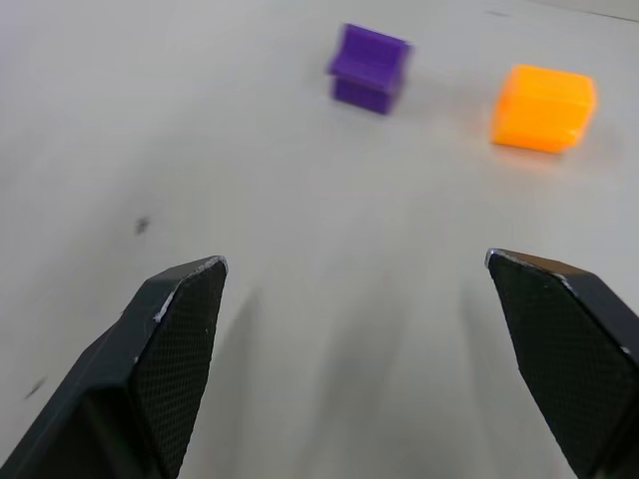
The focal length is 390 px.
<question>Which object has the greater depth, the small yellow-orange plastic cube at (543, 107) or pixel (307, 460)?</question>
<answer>The small yellow-orange plastic cube at (543, 107).</answer>
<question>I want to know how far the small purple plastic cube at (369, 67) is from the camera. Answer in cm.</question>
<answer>Approx. 17.1 cm.</answer>
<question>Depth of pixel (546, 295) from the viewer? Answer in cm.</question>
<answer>Approx. 7.5 cm.</answer>
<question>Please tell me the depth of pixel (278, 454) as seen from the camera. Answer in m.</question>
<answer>Approx. 0.104 m.</answer>
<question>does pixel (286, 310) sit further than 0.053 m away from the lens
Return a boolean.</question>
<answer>True</answer>
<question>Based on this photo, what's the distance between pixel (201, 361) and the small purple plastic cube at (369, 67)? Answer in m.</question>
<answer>Approx. 0.142 m.</answer>
